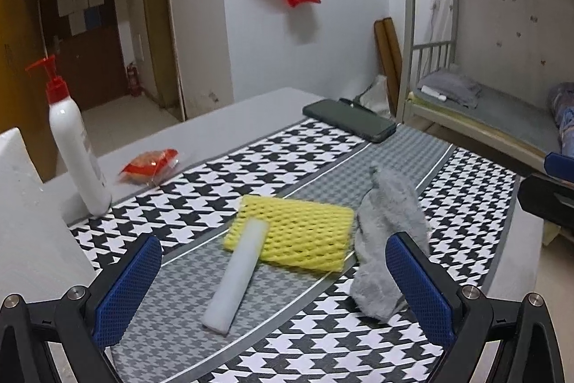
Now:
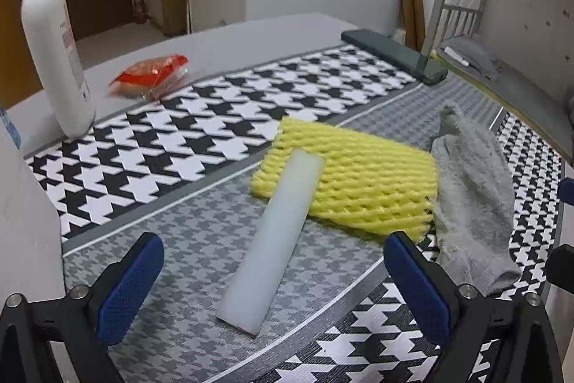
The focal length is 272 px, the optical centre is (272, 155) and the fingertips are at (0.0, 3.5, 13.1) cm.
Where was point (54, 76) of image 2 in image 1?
[79, 171]
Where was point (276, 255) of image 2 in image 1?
[236, 285]
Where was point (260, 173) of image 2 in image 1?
[229, 235]
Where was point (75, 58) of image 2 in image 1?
[93, 157]
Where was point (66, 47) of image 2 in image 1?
[86, 150]
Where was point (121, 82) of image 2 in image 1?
[128, 172]
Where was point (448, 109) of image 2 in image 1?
[372, 168]
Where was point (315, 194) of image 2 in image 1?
[264, 245]
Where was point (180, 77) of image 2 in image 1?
[173, 166]
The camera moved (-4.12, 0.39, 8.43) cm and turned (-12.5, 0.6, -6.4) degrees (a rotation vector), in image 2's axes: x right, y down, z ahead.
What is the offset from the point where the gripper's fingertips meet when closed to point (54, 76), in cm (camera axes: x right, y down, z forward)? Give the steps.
Match in image 1: (79, 171)
Lens distortion: too large to triangulate
Depth ≈ 15.9 cm
Right of the camera ≈ -17.5 cm
Down from the camera ≈ -6.3 cm
From the fingertips = (right, down, depth) - fingertips = (-17.5, -6.3, 15.9) - (0.0, 3.5, 13.1) = (-17.5, -9.8, 2.8) cm
If I closed now, would that point be between the fingertips? no
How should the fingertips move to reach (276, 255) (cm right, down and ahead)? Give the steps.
Match in image 1: (236, 285)
Lens distortion: too large to triangulate
Depth ≈ 13.0 cm
Right of the camera ≈ 0.2 cm
Down from the camera ≈ 5.0 cm
From the fingertips = (right, down, depth) - fingertips = (0.2, 5.0, 13.0) - (0.0, 3.5, 13.1) = (0.2, 1.5, -0.1) cm
If I closed now, would that point be between the fingertips? maybe
